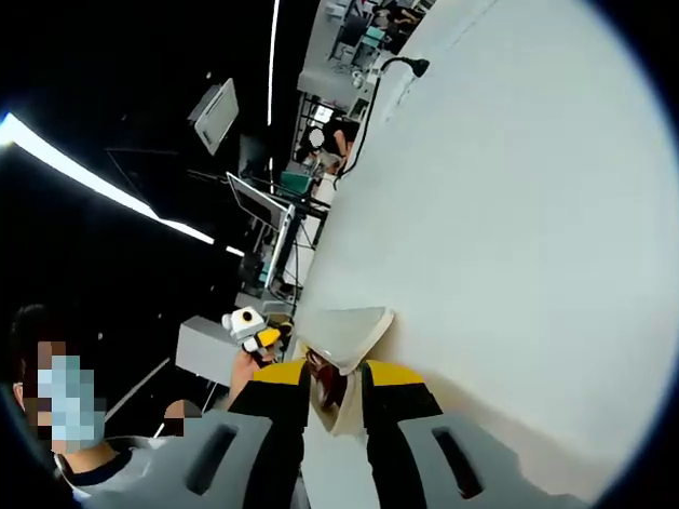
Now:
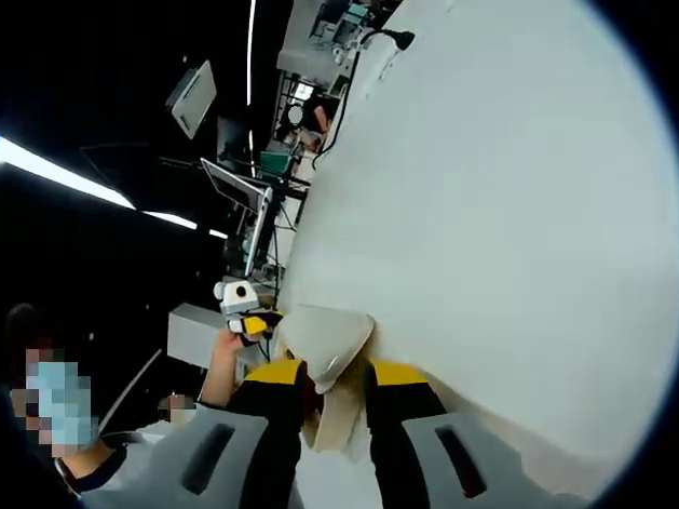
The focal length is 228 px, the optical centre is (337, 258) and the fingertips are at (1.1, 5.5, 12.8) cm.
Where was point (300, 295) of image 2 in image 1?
[320, 301]
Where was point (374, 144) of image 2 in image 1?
[394, 163]
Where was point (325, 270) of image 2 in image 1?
[346, 276]
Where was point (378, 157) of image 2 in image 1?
[398, 174]
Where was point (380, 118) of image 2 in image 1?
[400, 140]
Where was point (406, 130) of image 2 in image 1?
[423, 150]
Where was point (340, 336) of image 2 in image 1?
[358, 330]
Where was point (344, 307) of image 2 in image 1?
[363, 308]
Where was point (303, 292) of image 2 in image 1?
[323, 298]
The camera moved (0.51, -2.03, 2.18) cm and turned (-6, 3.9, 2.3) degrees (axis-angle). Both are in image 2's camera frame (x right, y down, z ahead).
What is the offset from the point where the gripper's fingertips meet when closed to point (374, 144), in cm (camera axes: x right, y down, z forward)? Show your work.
Match in image 1: (394, 163)
Lens distortion: too large to triangulate
Estimated depth ≈ 23.9 cm
Right of the camera ≈ 4.3 cm
Down from the camera ≈ -13.3 cm
From the fingertips = (right, down, depth) − fingertips = (4.3, -13.3, 23.9) − (1.1, 5.5, 12.8) = (3.2, -18.8, 11.1) cm
Between the fingers? no
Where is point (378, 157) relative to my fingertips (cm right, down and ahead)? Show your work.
Match in image 1: (398, 174)
Lens distortion: too large to triangulate
Estimated depth ≈ 21.3 cm
Right of the camera ≈ 4.2 cm
Down from the camera ≈ -10.3 cm
From the fingertips = (right, down, depth) − fingertips = (4.2, -10.3, 21.3) − (1.1, 5.5, 12.8) = (3.1, -15.8, 8.5) cm
Between the fingers? no
